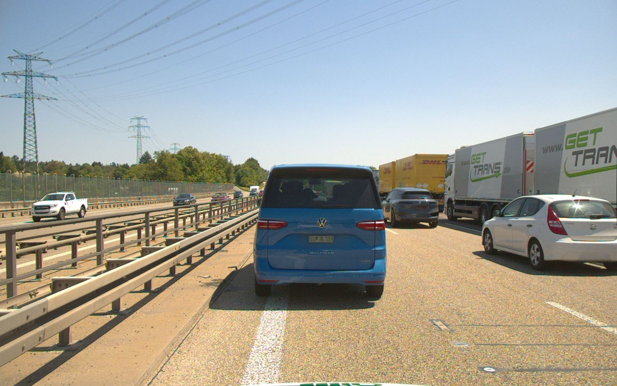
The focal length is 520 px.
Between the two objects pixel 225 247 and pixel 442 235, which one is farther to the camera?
pixel 442 235

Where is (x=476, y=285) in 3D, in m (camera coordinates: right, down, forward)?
(2.70, 1.52, 8.62)

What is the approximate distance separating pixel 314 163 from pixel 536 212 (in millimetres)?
6341

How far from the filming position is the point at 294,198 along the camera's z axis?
7.11 metres

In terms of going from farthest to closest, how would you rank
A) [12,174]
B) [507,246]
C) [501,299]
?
1. [12,174]
2. [507,246]
3. [501,299]

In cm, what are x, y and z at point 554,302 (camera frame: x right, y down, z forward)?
(342, 152, 736)

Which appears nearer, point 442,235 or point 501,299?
point 501,299

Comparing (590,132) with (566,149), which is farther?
(566,149)

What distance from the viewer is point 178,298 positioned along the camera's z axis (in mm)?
6957

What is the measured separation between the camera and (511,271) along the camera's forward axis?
33.3 ft

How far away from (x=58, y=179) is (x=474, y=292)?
5194 cm

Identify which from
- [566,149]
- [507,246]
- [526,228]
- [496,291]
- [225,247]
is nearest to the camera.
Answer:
[496,291]

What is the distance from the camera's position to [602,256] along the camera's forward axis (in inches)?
384

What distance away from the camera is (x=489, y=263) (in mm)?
11388

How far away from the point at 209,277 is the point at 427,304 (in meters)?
3.64

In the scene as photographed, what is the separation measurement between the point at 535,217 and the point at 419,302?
192 inches

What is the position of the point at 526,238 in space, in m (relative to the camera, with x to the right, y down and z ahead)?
(4.55, 0.99, 11.09)

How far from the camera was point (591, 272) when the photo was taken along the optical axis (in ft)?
33.4

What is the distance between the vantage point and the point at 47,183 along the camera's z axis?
48.6 metres

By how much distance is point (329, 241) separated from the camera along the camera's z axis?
22.6 ft

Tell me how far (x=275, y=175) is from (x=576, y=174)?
469 inches

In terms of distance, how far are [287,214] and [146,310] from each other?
2.08 metres

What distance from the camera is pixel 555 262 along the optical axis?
33.0ft
